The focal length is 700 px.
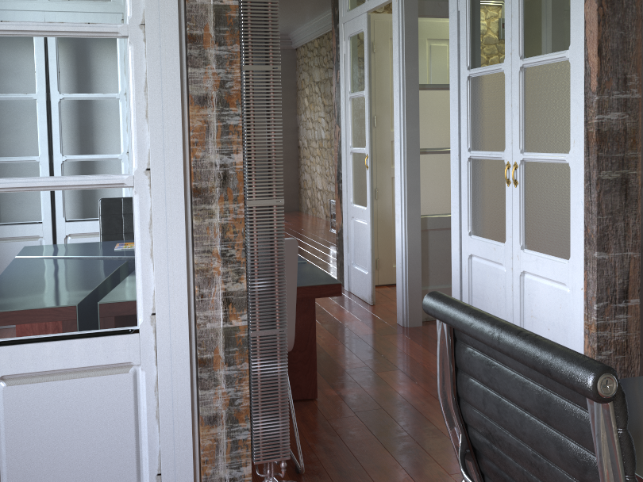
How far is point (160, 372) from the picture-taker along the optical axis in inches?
83.1

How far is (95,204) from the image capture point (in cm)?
201

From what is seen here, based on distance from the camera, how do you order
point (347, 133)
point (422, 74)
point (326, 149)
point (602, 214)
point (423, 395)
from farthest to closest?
point (326, 149) > point (347, 133) > point (422, 74) > point (423, 395) > point (602, 214)

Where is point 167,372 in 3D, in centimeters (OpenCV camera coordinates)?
(-46, 39, 212)

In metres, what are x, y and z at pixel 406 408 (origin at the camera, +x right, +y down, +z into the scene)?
(0.40, 0.78, 3.37)

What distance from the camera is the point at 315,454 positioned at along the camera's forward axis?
2920 mm

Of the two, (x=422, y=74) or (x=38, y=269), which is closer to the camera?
(x=38, y=269)

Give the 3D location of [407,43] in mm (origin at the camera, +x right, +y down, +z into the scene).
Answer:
(559, -1277, 4468)

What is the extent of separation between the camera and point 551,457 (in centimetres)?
95

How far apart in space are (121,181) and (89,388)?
2.00 ft

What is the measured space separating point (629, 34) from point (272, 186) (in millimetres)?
1298

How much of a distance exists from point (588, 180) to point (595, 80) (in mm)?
335

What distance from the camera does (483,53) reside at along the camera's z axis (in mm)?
3512

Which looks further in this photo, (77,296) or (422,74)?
(422,74)

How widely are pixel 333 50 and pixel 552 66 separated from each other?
124 inches

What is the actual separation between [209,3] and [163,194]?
572mm

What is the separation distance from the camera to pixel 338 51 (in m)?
5.74

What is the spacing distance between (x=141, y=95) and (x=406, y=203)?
9.32 feet

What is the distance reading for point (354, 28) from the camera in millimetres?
5286

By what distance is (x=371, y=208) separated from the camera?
5235 millimetres

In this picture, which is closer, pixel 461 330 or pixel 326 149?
pixel 461 330

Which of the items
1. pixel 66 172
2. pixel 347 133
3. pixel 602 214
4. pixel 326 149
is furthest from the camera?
pixel 326 149

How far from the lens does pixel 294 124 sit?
471 inches
